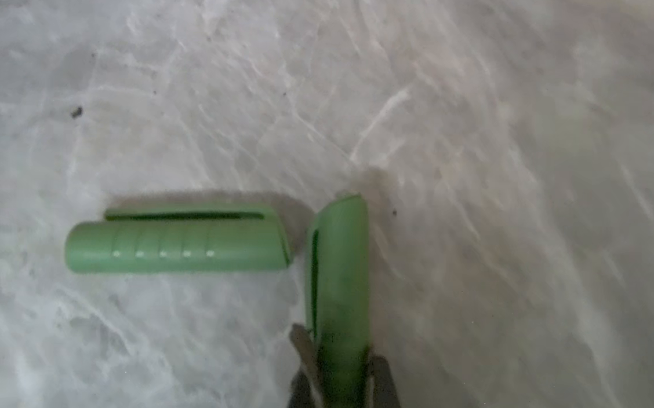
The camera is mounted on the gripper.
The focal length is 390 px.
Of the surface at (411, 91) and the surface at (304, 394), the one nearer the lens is the surface at (304, 394).
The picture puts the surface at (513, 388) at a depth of 11 cm.
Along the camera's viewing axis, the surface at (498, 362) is 11 cm out.
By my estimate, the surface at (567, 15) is 12 cm from the camera.
